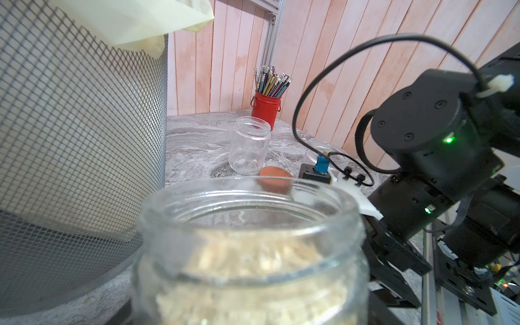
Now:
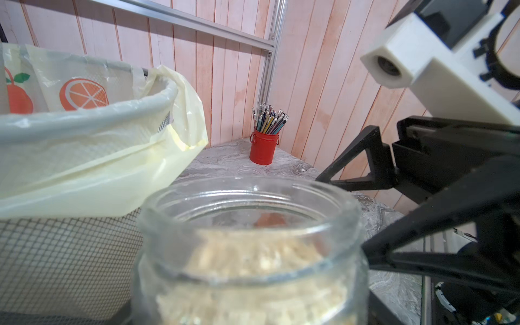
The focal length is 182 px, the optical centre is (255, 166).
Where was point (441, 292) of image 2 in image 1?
[443, 242]
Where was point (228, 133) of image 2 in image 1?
[227, 101]
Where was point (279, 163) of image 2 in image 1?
[279, 132]
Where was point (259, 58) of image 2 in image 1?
[262, 21]
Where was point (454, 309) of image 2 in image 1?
[456, 257]
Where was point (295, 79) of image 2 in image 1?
[299, 46]
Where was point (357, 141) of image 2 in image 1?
moved
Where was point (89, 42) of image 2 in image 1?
out of view
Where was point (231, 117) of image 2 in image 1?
[232, 84]
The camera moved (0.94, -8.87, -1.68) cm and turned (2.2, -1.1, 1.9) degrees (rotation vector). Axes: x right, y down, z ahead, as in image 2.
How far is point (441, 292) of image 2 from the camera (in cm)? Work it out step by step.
Match in image 1: (443, 242)
Lens distortion: small, but non-square pixels can throw off triangulation
Depth ≈ 34.4 cm
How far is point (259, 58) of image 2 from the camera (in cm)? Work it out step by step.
Match in image 1: (262, 21)
Lens distortion: small, but non-square pixels can throw off triangulation
Depth ≈ 76.5 cm
